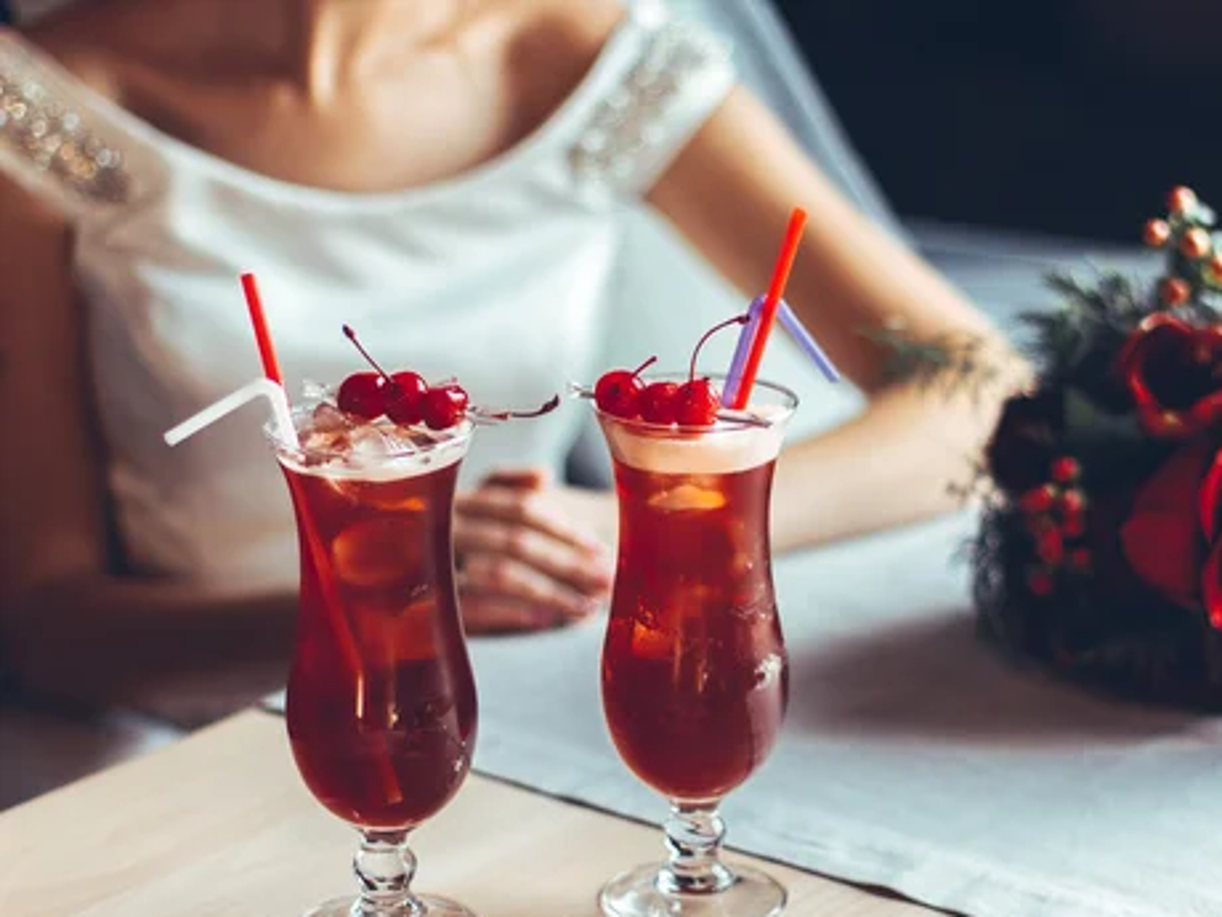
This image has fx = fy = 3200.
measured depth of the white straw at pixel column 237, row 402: 117 cm
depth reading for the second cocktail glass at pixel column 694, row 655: 125 cm
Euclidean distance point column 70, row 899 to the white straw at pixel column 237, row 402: 24 cm
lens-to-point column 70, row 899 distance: 128 cm
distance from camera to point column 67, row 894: 129 cm
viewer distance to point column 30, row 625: 193 cm
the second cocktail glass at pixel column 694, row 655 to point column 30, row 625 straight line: 80 cm
